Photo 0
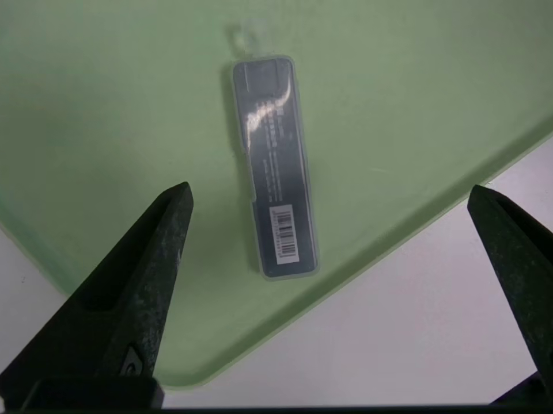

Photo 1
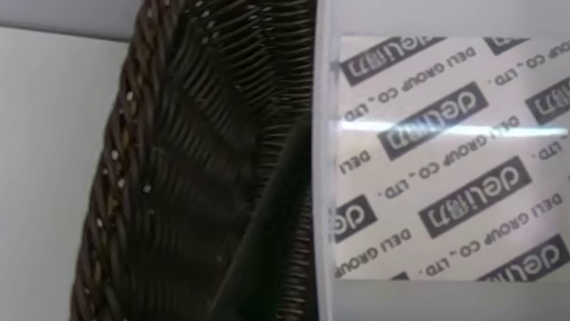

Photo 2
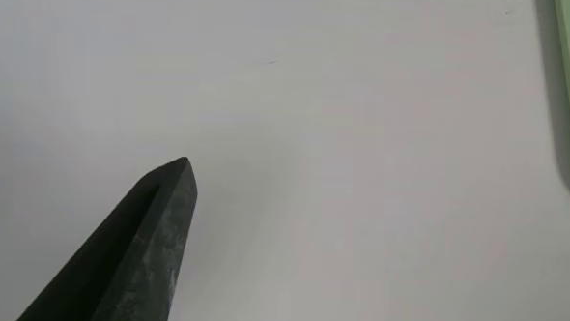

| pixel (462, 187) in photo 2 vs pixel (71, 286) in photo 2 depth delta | 7.9 in. |
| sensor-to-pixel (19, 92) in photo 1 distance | 14.7 in. |
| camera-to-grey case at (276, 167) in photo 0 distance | 8.2 in. |
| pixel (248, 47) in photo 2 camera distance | 12.5 in. |
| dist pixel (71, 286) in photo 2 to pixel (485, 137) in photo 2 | 9.7 in. |
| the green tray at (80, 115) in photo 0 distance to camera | 8.7 in. |
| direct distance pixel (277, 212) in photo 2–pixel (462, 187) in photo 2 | 3.6 in. |
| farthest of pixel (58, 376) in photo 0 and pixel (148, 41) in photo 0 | Pixel (148, 41) in photo 0. |
